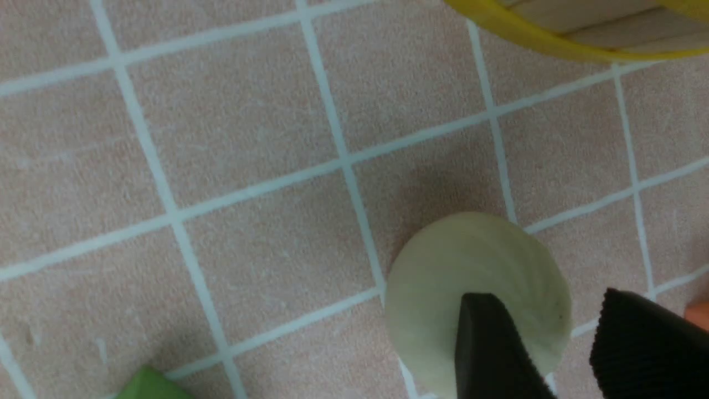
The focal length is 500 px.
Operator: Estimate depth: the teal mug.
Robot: I don't see any teal mug in this image.
